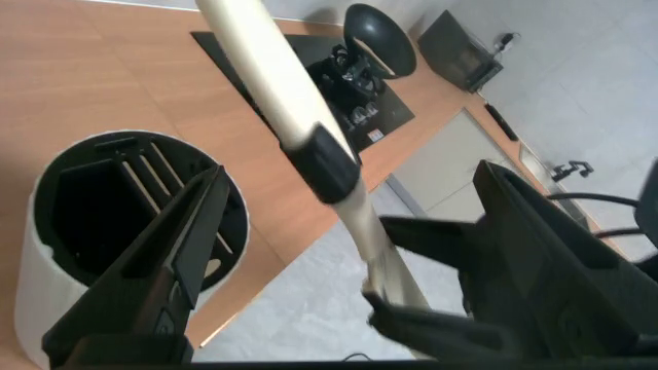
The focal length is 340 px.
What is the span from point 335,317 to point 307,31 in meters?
1.20

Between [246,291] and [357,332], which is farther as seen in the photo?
[357,332]

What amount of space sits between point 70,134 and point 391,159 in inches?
25.96

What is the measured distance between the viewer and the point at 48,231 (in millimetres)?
184

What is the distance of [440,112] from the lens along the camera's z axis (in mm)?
1237

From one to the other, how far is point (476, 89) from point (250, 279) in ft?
4.59

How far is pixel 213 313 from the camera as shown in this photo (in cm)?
41.4

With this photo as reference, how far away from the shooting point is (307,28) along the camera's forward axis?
39.83 inches

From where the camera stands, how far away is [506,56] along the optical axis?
146.8 cm

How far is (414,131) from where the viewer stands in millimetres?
1025

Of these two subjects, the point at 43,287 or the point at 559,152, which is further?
the point at 559,152

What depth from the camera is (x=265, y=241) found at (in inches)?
20.84

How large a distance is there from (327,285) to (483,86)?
1188 mm

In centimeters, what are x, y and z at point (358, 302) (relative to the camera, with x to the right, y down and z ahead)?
(16.1, 57.2, 167.9)

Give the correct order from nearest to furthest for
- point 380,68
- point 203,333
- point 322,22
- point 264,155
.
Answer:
point 203,333
point 264,155
point 380,68
point 322,22

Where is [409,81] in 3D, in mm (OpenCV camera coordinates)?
(307, -396, 1223)

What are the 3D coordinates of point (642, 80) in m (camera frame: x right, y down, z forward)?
(1.230, -0.423, 1.273)

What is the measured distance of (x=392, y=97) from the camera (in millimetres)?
1062

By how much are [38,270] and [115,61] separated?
0.46 meters

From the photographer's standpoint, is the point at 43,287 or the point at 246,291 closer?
the point at 43,287

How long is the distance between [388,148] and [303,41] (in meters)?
0.39

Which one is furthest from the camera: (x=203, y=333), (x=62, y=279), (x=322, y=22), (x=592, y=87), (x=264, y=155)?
(x=592, y=87)

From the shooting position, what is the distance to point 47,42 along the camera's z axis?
47.1 centimetres
